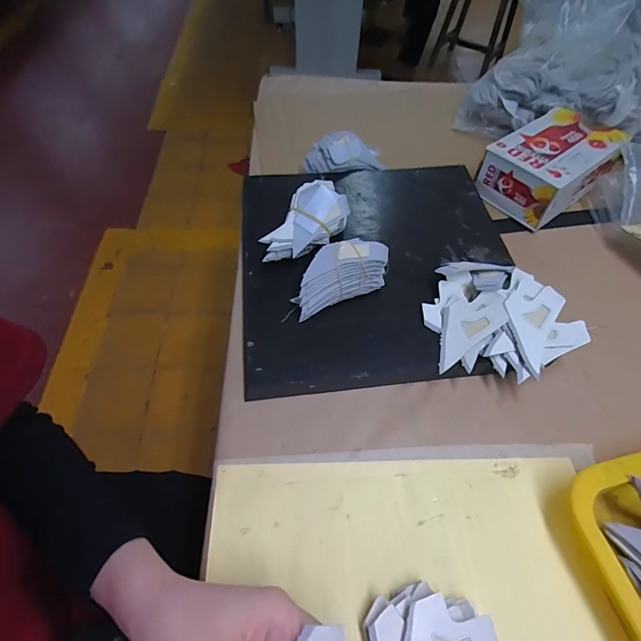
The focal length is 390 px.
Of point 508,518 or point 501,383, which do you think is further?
point 501,383

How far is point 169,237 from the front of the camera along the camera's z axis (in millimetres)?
1311

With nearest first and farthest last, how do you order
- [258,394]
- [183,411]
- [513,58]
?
[258,394]
[513,58]
[183,411]

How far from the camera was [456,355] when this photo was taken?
1.202 feet

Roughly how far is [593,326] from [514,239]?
0.13m

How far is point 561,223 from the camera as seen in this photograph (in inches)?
20.00

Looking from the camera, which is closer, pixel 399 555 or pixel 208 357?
pixel 399 555

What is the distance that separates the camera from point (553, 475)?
341 millimetres

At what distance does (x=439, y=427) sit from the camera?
14.23 inches

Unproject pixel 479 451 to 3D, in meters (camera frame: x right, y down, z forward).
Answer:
(0.143, 0.118, 0.351)

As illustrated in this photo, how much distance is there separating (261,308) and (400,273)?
0.16m

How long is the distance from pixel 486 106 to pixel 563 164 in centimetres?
17.9

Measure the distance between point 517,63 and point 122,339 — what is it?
1.15 metres

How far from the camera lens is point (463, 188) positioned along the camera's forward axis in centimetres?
49.9

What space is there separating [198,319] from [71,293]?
15.91 inches

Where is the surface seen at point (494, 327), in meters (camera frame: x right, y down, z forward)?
(0.163, 0.006, 0.366)

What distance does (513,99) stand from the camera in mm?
562

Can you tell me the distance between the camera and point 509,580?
299 millimetres

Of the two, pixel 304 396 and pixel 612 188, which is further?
pixel 612 188

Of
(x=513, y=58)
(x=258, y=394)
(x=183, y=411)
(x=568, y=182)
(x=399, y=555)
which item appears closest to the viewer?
(x=399, y=555)

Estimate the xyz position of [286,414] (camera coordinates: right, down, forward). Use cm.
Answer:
(-3.2, 8.8, 36.5)

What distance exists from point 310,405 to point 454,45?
216.4cm

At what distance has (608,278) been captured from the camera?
0.46 m
